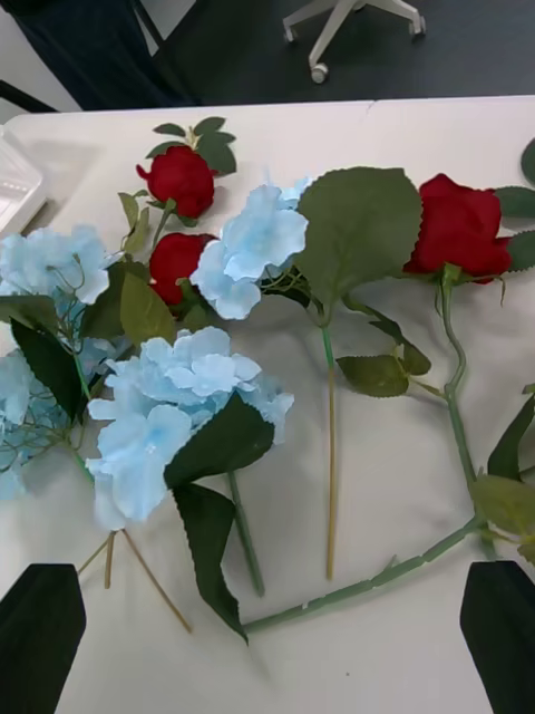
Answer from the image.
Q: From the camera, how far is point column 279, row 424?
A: Around 12.4 in.
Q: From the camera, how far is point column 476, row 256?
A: Around 11.2 in.
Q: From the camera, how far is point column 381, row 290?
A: Around 14.1 in.
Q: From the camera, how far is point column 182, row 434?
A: Around 9.6 in.
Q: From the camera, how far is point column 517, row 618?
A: Around 3.2 in.
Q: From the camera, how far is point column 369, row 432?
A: Around 12.2 in.
